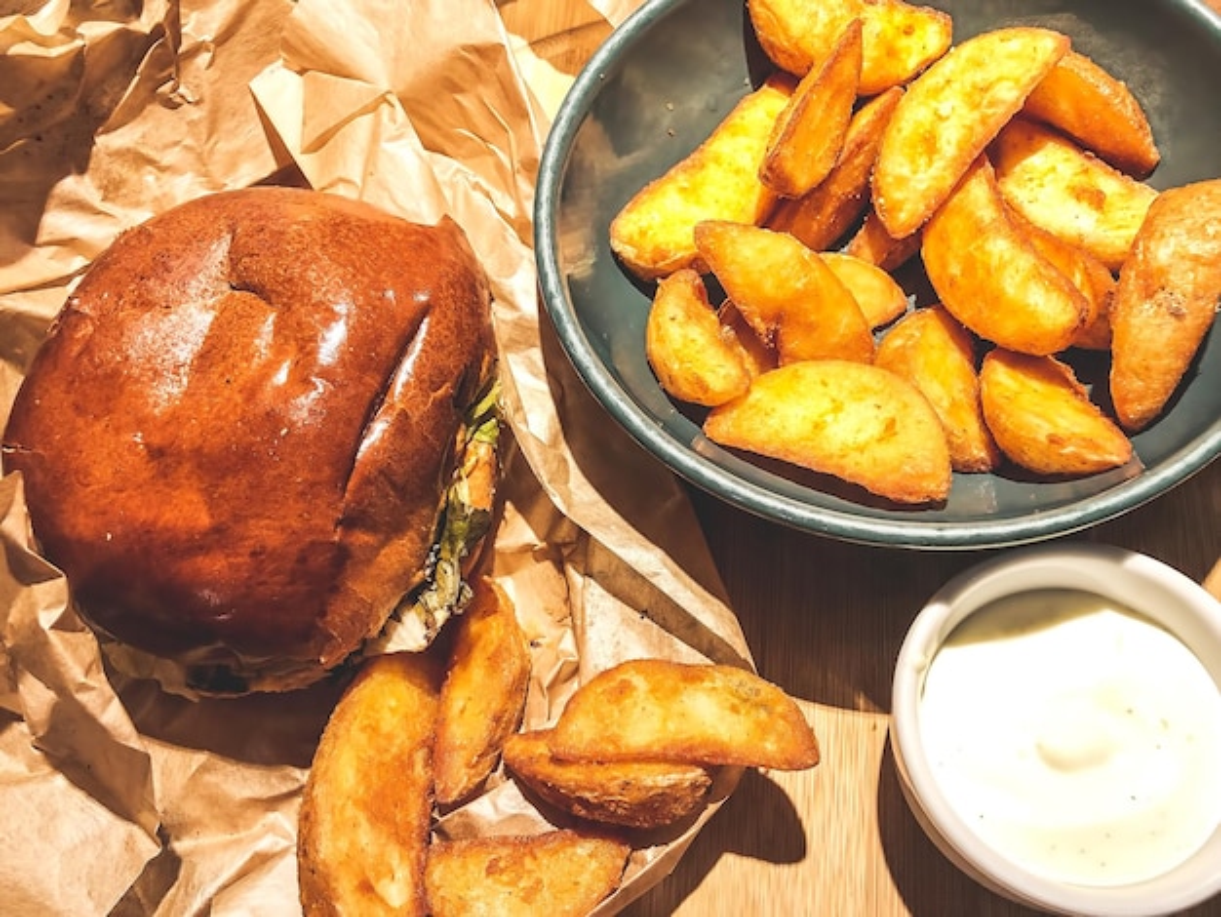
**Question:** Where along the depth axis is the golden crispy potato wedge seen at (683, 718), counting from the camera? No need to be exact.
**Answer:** The z-distance from the camera to the golden crispy potato wedge seen at (683, 718) is 48 centimeters.

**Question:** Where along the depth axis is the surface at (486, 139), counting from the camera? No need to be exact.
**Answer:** The z-distance from the camera to the surface at (486, 139) is 55 centimeters.

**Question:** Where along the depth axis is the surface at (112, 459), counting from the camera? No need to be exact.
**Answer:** The z-distance from the camera to the surface at (112, 459) is 48 centimeters.

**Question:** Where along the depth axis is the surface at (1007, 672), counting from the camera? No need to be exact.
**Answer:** The z-distance from the camera to the surface at (1007, 672) is 49 centimeters.

